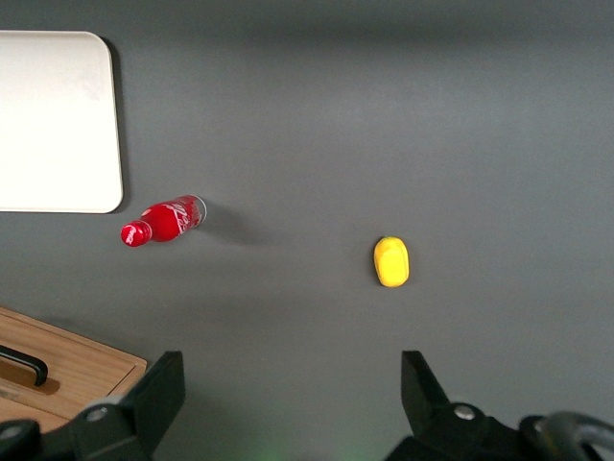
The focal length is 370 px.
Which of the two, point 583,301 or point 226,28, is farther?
point 583,301

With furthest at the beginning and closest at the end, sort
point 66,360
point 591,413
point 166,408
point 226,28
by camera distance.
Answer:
point 591,413 > point 66,360 > point 226,28 > point 166,408

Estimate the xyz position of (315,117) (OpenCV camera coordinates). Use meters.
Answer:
(0.005, -0.170, 0.555)

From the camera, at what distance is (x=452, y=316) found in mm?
613

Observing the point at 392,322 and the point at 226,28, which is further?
the point at 392,322

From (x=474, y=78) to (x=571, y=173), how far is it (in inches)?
8.33

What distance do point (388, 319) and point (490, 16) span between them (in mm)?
481

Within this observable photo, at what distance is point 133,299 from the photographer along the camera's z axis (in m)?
0.620

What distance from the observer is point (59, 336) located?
610mm

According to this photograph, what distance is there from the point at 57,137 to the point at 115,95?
11.7cm

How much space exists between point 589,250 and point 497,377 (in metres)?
0.260

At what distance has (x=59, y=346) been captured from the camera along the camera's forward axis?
0.592 meters

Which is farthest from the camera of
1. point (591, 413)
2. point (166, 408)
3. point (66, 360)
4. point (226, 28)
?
point (591, 413)

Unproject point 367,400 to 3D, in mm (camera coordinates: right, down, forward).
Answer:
(99, 299, 648)

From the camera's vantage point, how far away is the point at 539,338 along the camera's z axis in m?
0.618

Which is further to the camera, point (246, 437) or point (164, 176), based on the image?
point (246, 437)

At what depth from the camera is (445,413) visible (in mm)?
95

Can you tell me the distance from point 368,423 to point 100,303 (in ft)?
1.681

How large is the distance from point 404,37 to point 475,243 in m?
0.330

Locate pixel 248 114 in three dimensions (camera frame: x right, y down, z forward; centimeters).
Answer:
(-9.5, -17.5, 55.7)

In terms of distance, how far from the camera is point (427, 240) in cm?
58.8

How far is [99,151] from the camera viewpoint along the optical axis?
57.2 centimetres

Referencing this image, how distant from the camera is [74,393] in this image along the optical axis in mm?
520
